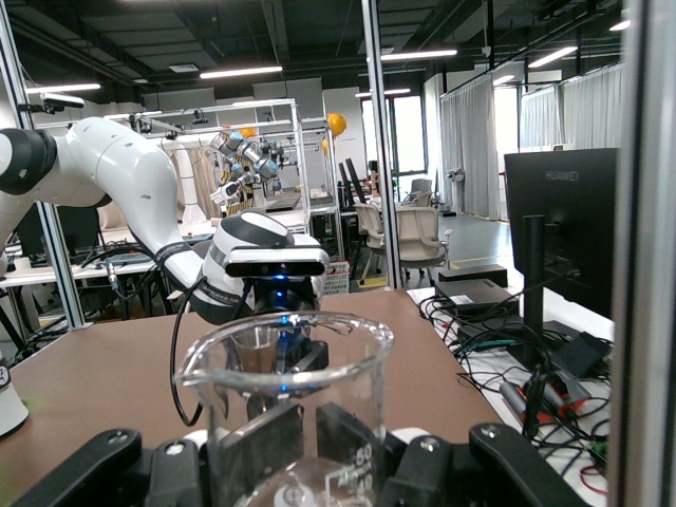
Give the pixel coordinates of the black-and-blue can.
Not found
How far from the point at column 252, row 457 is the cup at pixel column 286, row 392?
~1.8 cm
